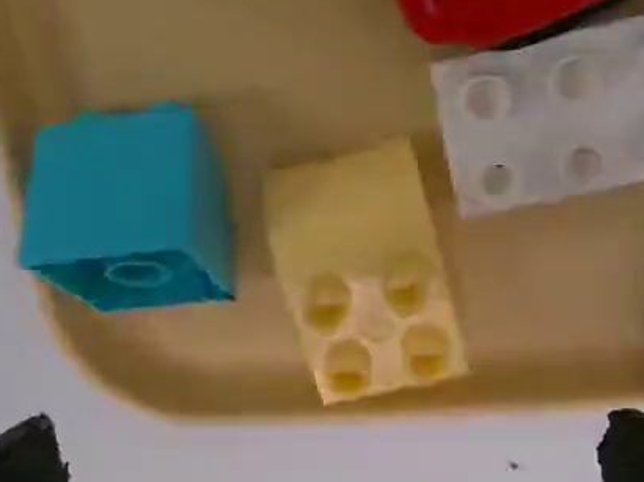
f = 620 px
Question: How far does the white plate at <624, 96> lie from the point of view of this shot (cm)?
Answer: About 10.7 cm.

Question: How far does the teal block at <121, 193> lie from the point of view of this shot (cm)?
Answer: About 11.5 cm.

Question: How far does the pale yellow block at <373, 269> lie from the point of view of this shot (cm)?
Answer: About 12.0 cm.

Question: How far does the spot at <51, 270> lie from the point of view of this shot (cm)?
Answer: About 12.1 cm.

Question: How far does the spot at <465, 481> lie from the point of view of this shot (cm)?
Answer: About 16.2 cm.

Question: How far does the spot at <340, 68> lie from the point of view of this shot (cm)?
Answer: About 12.1 cm.

